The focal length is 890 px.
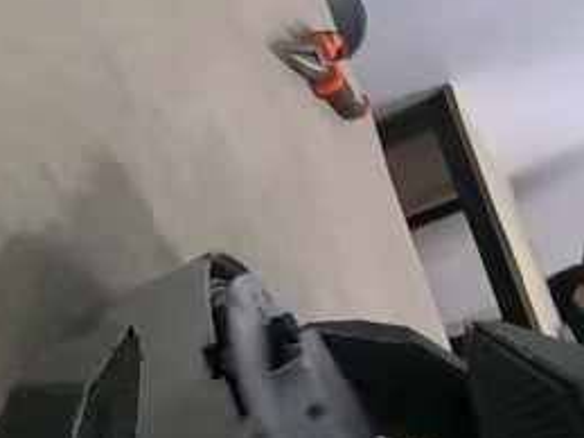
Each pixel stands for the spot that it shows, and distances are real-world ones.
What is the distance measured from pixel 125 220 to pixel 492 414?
132 millimetres

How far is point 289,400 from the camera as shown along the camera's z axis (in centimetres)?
16.5

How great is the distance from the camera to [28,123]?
0.19m

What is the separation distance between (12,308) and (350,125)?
0.45 metres

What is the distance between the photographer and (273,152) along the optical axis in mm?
379

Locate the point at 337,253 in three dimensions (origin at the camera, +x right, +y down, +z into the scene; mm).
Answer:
(21, 18, 425)

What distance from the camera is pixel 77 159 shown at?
0.21 m

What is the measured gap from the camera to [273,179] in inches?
14.03

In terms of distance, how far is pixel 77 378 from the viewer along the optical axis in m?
0.09

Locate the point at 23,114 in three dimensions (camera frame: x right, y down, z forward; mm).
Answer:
(-59, -23, 191)

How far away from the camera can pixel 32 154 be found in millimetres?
187

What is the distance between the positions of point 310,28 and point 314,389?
442 millimetres

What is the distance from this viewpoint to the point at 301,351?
180 mm

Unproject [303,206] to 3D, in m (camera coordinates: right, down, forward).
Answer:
(0.005, -0.005, 0.394)

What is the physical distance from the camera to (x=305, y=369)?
6.91 inches

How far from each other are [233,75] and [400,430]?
18.0 cm
